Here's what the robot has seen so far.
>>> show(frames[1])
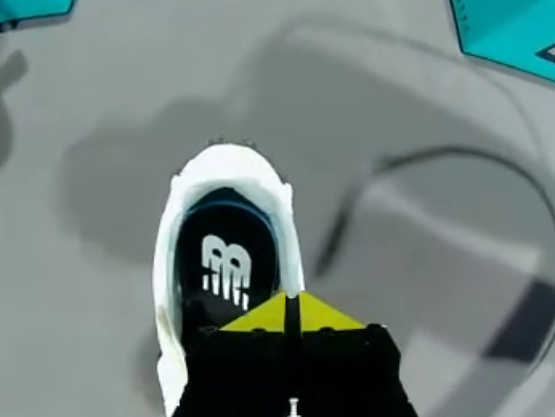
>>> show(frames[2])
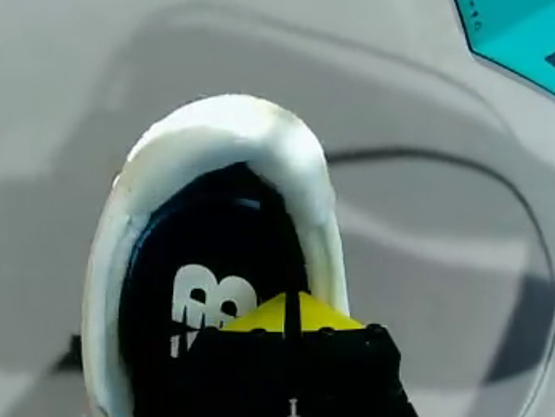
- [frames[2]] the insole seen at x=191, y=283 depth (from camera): 11 cm
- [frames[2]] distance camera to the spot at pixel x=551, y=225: 28 cm
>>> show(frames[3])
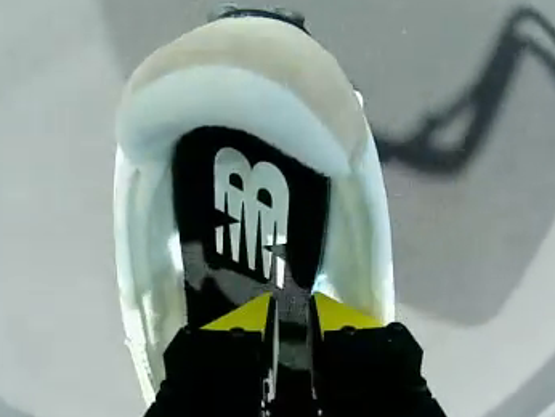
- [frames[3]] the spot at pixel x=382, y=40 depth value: 15 cm
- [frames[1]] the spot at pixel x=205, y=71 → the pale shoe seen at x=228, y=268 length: 17 cm
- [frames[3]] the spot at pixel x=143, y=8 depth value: 14 cm
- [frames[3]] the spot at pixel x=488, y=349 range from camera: 21 cm
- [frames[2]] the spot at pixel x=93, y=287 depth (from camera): 8 cm
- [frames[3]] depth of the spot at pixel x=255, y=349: 8 cm
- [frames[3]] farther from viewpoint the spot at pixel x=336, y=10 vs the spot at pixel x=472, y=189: The spot at pixel x=472, y=189
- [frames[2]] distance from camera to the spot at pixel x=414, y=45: 24 cm
